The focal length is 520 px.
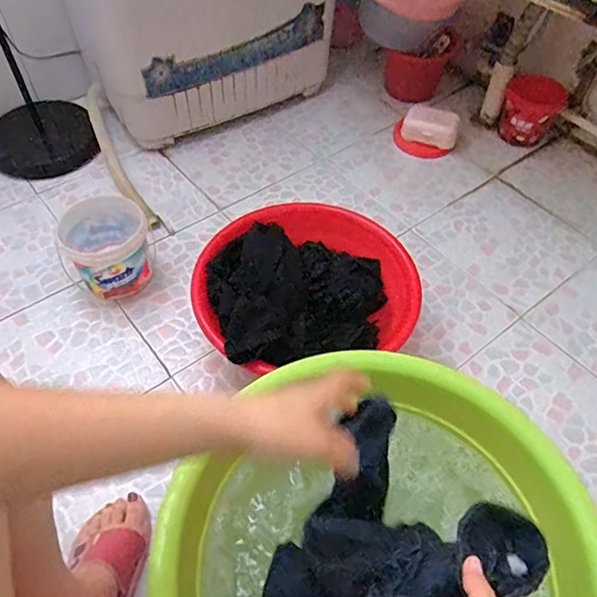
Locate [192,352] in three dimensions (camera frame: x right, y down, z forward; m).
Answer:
(-0.189, 0.096, 0.918)

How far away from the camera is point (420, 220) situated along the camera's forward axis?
113.5 cm

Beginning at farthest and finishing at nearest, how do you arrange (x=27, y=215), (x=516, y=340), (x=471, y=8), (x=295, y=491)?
(x=471, y=8) → (x=27, y=215) → (x=516, y=340) → (x=295, y=491)

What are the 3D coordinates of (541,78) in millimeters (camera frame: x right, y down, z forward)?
(567, -514, 1201)

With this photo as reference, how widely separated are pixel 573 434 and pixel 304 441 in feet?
2.152

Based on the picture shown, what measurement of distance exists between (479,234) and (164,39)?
774 millimetres

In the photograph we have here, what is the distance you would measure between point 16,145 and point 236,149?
49.0 cm

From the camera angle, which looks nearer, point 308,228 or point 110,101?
point 308,228

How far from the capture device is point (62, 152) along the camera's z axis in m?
1.199

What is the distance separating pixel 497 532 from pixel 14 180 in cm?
117.3

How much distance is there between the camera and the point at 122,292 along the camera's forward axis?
0.969 m

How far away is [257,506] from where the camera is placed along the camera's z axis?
63.5cm

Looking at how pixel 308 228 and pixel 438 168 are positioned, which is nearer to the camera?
pixel 308 228

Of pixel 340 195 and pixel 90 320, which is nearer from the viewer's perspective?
pixel 90 320

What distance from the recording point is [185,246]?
106.2cm

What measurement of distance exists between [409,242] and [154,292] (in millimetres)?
531

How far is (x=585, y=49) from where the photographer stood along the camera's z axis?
113.1cm

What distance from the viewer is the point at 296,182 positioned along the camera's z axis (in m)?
1.197

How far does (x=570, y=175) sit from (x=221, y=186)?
0.823 m

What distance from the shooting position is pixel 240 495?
2.104 ft

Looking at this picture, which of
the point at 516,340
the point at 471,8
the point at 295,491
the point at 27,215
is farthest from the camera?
the point at 471,8

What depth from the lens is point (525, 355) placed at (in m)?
0.924

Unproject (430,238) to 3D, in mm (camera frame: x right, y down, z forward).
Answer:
(281, -127, 1096)
